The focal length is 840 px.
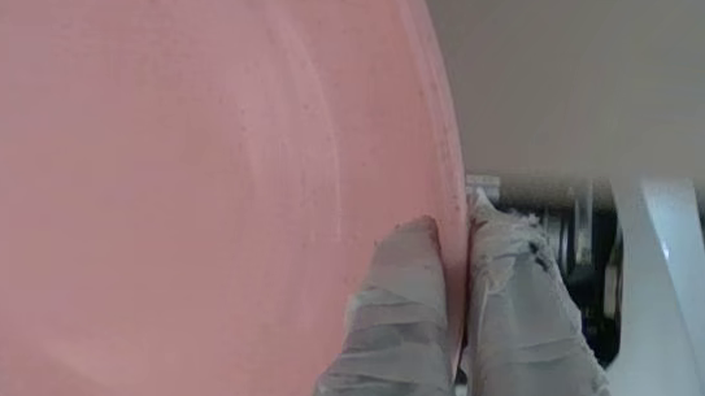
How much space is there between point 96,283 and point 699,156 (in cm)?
15.7

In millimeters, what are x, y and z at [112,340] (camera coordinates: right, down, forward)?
(-63, 38, 220)

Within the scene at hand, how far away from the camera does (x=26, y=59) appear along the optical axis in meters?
0.205

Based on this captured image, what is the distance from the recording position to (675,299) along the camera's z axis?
34.00 inches

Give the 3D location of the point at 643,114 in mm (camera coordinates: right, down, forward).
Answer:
(74, -21, 211)

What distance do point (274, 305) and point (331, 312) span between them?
0.058ft

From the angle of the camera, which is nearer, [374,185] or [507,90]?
[374,185]

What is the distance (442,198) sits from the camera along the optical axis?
6.04 inches

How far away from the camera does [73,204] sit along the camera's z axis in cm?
21.4

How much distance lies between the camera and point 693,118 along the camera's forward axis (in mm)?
206

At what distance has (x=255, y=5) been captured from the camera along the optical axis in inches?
6.80

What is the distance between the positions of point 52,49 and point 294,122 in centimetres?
6.4

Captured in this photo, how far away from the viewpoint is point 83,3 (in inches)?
7.60

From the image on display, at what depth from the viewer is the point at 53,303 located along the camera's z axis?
0.224m

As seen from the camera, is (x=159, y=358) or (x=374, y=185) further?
(x=159, y=358)

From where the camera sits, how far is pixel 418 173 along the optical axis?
16.2 centimetres

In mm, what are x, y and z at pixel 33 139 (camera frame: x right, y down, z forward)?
(-79, -14, 212)

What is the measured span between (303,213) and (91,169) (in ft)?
0.193

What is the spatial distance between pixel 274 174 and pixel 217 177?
0.054 feet
